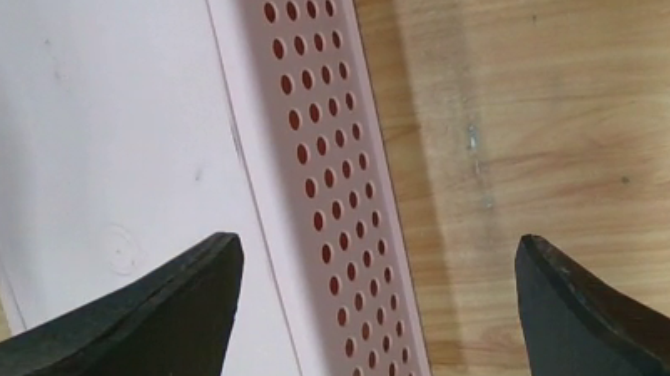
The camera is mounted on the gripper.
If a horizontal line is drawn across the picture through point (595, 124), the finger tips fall below it.
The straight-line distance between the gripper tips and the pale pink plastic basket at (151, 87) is 16.1cm.
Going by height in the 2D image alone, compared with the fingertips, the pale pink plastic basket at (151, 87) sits higher.
